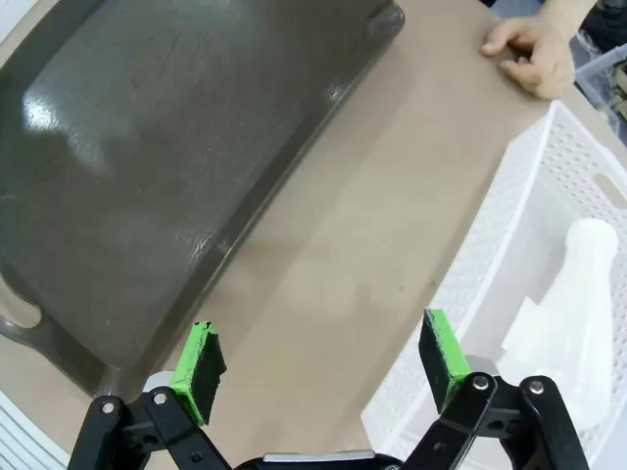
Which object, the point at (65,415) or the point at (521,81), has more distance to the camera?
The point at (521,81).

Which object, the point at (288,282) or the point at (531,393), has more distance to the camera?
The point at (288,282).

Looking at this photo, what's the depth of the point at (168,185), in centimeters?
23.5 centimetres.

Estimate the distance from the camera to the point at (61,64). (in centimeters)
22.8 centimetres.

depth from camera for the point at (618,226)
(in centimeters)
25.4 centimetres.

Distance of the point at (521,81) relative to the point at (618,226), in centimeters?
17.2 centimetres.

